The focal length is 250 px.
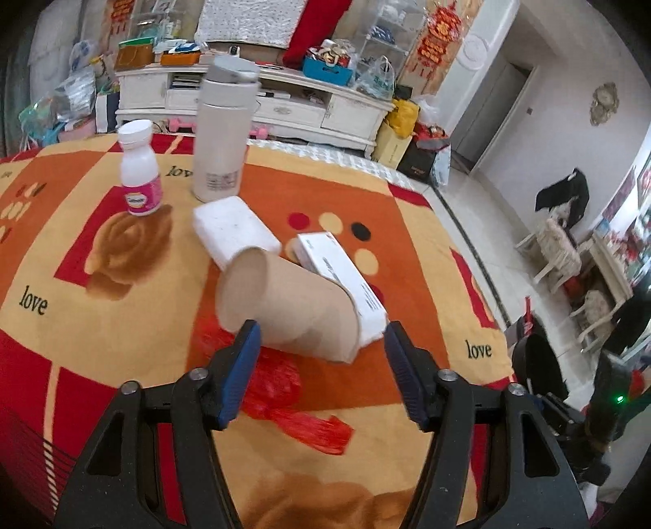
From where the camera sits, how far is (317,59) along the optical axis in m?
1.138

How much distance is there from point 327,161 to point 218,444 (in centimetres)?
44.6

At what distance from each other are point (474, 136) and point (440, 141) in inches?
95.81

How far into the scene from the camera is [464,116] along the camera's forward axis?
2.909 m

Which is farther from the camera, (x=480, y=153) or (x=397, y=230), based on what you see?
(x=480, y=153)

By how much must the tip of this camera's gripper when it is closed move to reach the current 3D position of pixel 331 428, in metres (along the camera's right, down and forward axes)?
(0.006, 0.073, 0.010)

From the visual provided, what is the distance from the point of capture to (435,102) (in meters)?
1.570

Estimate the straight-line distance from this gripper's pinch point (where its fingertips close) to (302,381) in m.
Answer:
0.080

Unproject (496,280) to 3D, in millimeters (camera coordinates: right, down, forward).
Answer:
(1121, 94, 1340)

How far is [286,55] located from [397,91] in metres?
0.848

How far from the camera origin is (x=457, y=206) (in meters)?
1.828

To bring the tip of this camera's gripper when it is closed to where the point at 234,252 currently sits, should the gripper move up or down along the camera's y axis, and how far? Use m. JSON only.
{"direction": "up", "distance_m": 0.047}

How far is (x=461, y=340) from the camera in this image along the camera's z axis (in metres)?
0.263

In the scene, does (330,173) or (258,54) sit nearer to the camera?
(330,173)

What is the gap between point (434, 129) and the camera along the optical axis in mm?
1579

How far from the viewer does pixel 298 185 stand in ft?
1.152

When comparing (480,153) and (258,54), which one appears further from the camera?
(480,153)

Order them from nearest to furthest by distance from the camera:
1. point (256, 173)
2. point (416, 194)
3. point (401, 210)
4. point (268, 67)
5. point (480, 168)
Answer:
point (256, 173) → point (401, 210) → point (416, 194) → point (268, 67) → point (480, 168)

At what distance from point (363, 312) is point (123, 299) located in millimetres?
220

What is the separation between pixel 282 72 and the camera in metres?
1.186

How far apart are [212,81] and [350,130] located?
158.7 centimetres

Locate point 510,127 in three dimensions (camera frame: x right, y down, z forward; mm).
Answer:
(2407, -1783, 2170)

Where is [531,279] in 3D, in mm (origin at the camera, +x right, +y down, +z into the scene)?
(1810, 116, 1608)

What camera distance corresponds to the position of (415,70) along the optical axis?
1393 millimetres

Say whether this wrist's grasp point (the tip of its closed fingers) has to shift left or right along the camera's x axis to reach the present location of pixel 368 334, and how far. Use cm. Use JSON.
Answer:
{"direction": "right", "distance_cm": 4.0}

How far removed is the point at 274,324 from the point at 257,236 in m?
0.121

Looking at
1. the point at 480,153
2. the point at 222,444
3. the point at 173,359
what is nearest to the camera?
the point at 222,444
